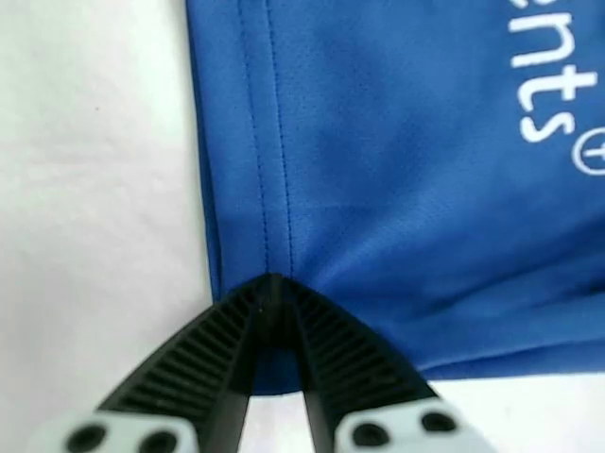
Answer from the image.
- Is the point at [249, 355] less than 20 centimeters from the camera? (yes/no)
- yes
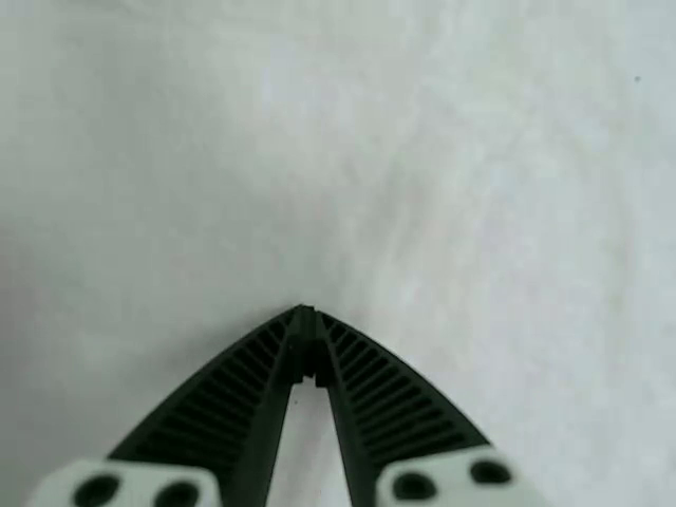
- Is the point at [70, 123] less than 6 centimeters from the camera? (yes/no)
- no
